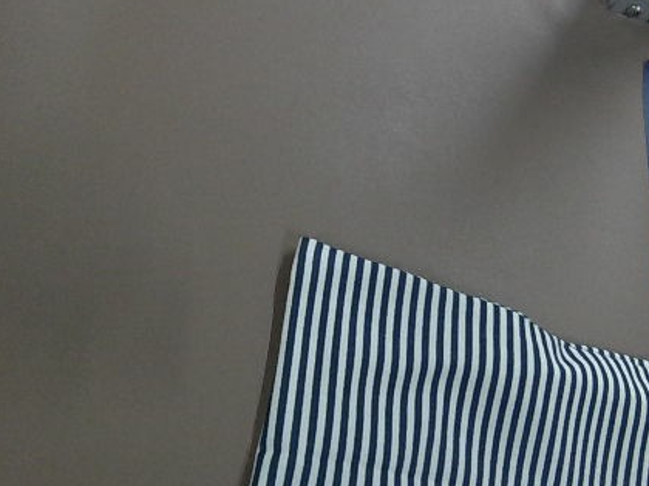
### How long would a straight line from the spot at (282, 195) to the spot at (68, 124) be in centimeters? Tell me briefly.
Just about 9.0cm.

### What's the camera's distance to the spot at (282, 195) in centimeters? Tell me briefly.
Close to 31.9cm.

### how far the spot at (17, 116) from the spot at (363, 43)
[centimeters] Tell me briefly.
Roughly 16.4cm in a straight line.

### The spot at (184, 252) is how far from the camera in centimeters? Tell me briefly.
29.6cm from the camera.

